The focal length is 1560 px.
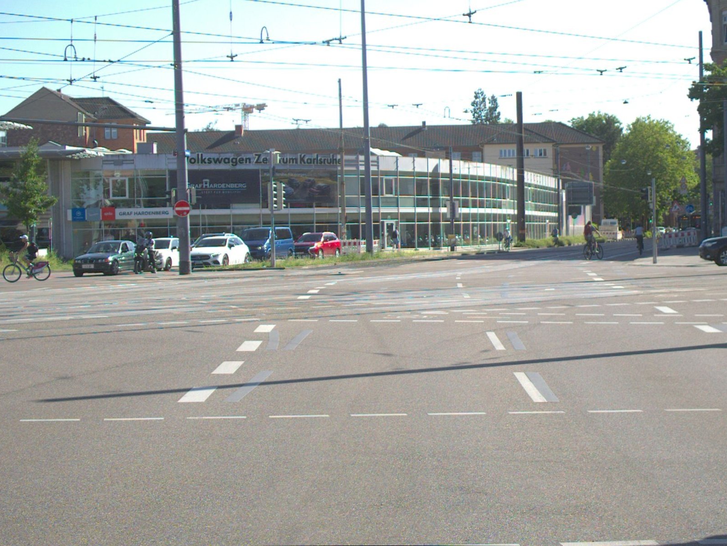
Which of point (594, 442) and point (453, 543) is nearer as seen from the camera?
point (453, 543)

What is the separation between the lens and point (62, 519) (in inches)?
336

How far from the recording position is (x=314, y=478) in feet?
32.8

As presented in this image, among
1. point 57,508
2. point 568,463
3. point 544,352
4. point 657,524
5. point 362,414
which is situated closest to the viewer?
point 657,524

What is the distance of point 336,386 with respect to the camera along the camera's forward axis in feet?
52.7

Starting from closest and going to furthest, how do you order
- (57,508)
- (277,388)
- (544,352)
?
(57,508)
(277,388)
(544,352)

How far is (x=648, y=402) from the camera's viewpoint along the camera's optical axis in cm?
1459

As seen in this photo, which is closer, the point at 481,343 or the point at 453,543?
the point at 453,543

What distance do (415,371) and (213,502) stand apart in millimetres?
8720

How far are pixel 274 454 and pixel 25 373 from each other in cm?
719

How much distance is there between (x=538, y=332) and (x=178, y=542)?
15.9 m

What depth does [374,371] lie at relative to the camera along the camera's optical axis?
17.7 metres

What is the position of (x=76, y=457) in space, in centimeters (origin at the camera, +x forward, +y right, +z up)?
(1103, -203, -129)

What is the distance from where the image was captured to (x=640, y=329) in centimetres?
2409

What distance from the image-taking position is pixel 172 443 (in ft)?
39.0

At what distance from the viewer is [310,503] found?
9007 mm

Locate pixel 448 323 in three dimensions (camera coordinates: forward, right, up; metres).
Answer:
(24.97, 1.37, -0.80)

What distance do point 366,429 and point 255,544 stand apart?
16.2 ft

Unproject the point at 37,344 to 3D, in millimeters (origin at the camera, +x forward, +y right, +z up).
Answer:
(21488, -4495, -971)

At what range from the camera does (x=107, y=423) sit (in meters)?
13.1

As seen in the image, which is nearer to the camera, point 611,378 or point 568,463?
point 568,463

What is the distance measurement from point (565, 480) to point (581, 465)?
72 centimetres

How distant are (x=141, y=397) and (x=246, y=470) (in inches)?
195
